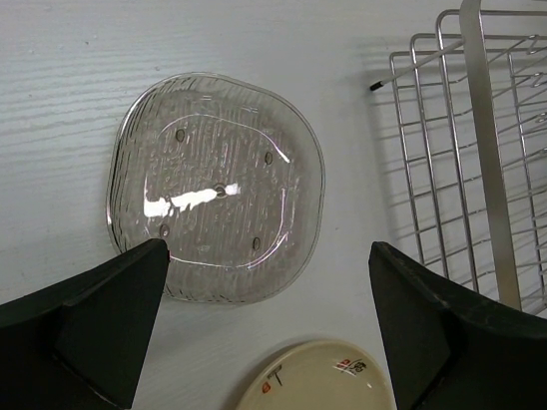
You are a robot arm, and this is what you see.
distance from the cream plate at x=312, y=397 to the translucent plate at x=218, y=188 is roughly 7 inches
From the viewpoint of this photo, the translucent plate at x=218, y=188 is 11 inches away.
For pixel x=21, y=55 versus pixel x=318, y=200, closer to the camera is pixel x=21, y=55.
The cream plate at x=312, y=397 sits 12 inches from the camera.
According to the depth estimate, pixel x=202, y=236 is 10 inches from the camera.
